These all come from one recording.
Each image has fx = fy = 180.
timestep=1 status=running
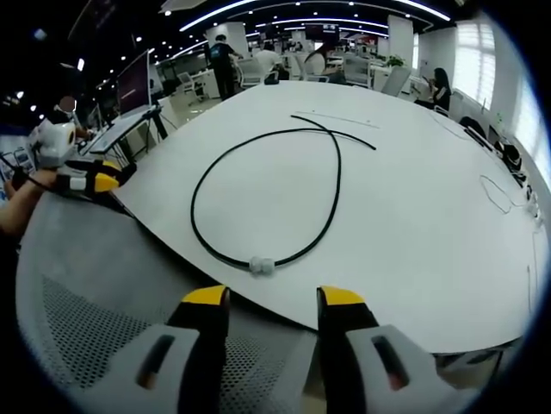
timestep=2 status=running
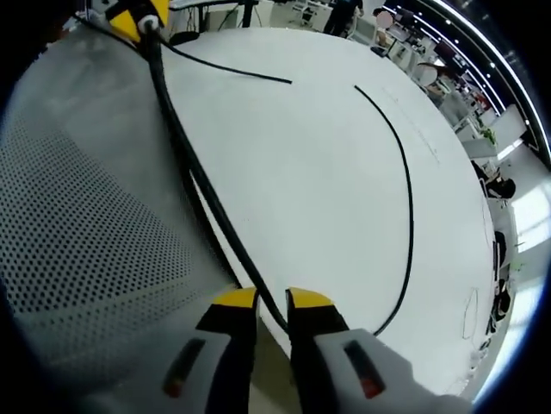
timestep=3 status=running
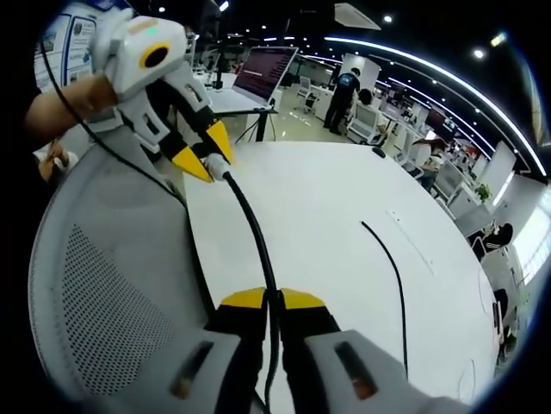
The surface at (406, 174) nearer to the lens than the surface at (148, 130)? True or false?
False.
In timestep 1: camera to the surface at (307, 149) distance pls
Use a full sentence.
The range from the camera to the surface at (307, 149) is 40.4 centimeters.
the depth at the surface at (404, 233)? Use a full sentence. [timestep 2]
Seen from the camera, the surface at (404, 233) lies at a depth of 23.3 centimeters.
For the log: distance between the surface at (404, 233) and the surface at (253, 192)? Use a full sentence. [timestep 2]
Between the surface at (404, 233) and the surface at (253, 192), the distance is 23.7 centimeters.
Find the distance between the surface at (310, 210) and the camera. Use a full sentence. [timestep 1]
The distance from the camera to the surface at (310, 210) is 29.0 centimeters.
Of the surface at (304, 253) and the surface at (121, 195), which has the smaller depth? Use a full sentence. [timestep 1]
The surface at (304, 253) and the surface at (121, 195) differ in depth, and the closer of them is the surface at (304, 253).
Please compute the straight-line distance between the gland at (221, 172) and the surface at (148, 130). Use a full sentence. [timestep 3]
The segment joining the gland at (221, 172) and the surface at (148, 130) has a length of 8.4 centimeters.
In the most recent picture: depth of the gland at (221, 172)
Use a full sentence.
The z-distance from the camera to the gland at (221, 172) is 16.1 centimeters.
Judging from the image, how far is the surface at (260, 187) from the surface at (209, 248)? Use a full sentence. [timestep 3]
A straight line from the surface at (260, 187) to the surface at (209, 248) would be 21.9 centimeters long.
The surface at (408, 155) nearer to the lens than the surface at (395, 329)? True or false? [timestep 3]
False.
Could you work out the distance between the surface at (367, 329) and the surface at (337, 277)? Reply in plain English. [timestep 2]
Straight-line distance, the surface at (367, 329) to the surface at (337, 277): 9.2 centimeters.
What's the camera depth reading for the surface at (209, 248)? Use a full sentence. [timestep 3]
The range from the camera to the surface at (209, 248) is 31.9 centimeters.
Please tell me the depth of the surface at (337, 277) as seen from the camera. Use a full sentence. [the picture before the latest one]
The surface at (337, 277) is at a depth of 19.3 centimeters.
